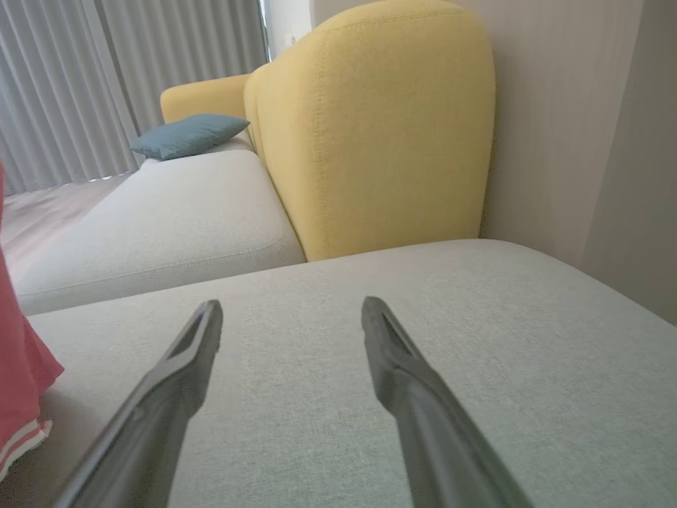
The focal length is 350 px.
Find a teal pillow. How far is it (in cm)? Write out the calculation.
Location: (178, 140)
Opposite edges: (138, 153), (243, 119)
Size in pixels = √((243 - 138)² + (153 - 119)²) = 110 px
True size ≈ 54.2 cm
Depth = focal length × true size / size in pixels = 350 × 54.2 / 110 = 172.5 cm
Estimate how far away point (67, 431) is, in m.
0.264
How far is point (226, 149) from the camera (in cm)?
166.7
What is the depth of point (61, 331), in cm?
39.9
